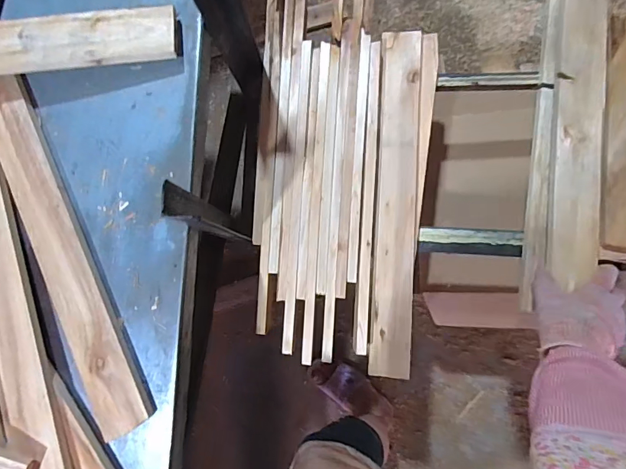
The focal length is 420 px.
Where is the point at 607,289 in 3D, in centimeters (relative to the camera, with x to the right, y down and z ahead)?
(36.4, 6.8, 58.5)

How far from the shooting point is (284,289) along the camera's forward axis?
2.113 ft

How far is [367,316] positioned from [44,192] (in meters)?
0.462

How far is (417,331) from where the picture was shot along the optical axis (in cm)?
114.0

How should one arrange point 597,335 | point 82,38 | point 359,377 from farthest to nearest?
point 359,377, point 597,335, point 82,38

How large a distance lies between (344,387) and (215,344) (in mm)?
352

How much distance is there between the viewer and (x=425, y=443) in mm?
1109

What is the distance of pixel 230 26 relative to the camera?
55.2 cm

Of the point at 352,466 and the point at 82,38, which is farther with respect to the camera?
the point at 352,466

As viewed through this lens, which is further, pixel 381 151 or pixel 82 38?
pixel 381 151

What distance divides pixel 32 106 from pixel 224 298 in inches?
29.34

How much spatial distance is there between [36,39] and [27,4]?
8.4cm

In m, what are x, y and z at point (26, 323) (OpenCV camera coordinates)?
(-0.336, 0.105, 0.462)

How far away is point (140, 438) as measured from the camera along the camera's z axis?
475 mm

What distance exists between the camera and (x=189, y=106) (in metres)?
0.478

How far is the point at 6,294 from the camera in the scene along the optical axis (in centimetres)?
45.9

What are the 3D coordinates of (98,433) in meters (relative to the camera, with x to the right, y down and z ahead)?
(-0.251, 0.232, 0.471)

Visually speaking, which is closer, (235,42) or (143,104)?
(143,104)

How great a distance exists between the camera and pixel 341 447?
755mm

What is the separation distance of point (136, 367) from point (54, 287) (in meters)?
0.136

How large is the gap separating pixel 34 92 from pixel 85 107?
2.56 inches

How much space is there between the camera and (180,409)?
487 millimetres

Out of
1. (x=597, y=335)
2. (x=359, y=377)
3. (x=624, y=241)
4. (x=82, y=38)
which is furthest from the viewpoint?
(x=359, y=377)
